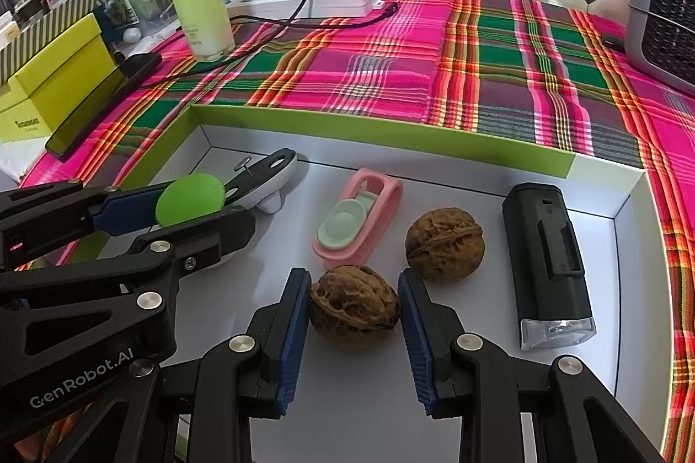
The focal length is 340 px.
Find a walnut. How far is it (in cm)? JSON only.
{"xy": [354, 310], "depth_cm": 10.2}
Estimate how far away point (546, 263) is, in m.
0.10
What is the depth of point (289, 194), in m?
0.17
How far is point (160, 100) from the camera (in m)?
0.26
